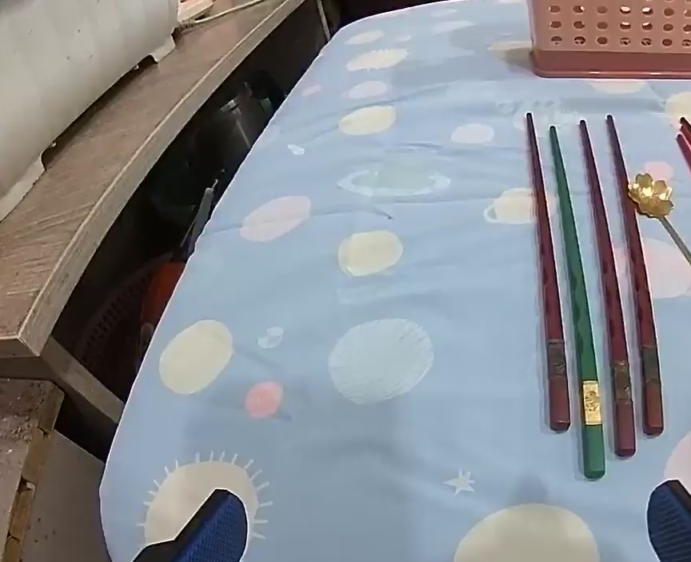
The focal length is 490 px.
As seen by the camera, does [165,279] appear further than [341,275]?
Yes

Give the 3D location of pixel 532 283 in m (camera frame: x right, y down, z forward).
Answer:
(0.087, 0.000, 0.220)

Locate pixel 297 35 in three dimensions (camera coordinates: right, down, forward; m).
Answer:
(-0.100, -0.431, 0.792)

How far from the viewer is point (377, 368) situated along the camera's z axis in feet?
0.702

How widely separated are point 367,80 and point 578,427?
1.199ft

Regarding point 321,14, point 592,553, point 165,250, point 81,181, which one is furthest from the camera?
point 321,14

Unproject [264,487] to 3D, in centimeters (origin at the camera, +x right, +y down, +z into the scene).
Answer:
(-3.6, 8.4, 19.1)

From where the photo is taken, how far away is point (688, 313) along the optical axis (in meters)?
0.180

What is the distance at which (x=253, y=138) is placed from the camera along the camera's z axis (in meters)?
0.709

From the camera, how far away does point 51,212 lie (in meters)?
0.300

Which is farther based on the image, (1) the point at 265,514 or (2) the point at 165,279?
(2) the point at 165,279

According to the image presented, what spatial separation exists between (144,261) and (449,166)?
1.779ft

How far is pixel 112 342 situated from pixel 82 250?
41.3 cm

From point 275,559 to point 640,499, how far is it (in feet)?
0.459

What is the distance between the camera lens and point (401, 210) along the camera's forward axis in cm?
28.3

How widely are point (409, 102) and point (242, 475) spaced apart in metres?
0.304

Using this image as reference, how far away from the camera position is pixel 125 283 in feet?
2.132

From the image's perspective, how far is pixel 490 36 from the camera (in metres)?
0.448

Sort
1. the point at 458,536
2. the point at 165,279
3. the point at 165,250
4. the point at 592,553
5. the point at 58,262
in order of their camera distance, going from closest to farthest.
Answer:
the point at 592,553 → the point at 458,536 → the point at 58,262 → the point at 165,279 → the point at 165,250

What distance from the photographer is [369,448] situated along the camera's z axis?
18.8 cm

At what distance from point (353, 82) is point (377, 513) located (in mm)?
383

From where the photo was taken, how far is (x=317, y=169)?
0.343m

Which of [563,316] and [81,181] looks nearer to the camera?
[563,316]
